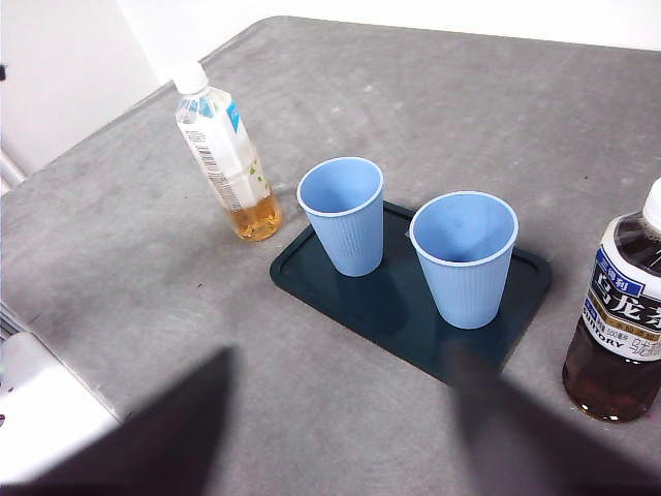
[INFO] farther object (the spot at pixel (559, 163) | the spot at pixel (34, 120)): the spot at pixel (34, 120)
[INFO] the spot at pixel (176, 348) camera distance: 19.3 inches
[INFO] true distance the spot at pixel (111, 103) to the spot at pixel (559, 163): 51.0 inches
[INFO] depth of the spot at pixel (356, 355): 17.3 inches
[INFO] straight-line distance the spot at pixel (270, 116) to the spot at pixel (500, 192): 15.8 inches
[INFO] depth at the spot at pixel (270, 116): 29.9 inches
